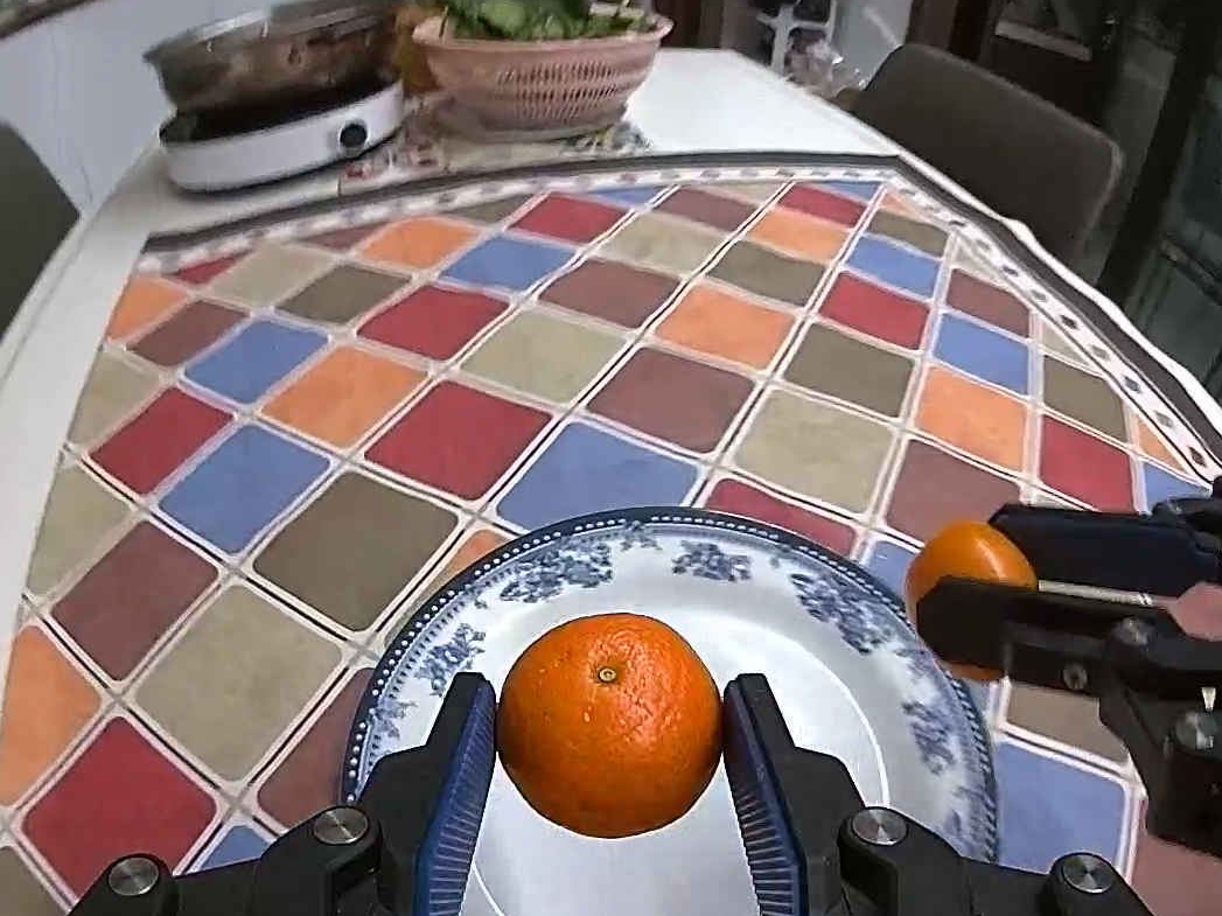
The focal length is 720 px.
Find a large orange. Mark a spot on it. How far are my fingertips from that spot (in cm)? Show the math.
Where the fingertips would meet: pixel (606, 698), depth: about 13.1 cm
Large orange: pixel (608, 722), depth: about 10.3 cm
Forward = object depth - fingertip depth = 10.3 - 13.1 = -2.8 cm
Right of the fingertips: about 0.0 cm
Down from the fingertips: about -0.4 cm
Total distance = sqrt(forward^2 + right^2 + down^2) = sqrt((-2.8)^2 + 0.0^2 + (-0.4)^2) = 2.8 cm
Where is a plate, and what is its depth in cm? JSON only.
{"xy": [898, 652], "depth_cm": 24.9}
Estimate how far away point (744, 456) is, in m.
0.331
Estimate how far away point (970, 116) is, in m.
0.640
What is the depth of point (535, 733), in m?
0.105
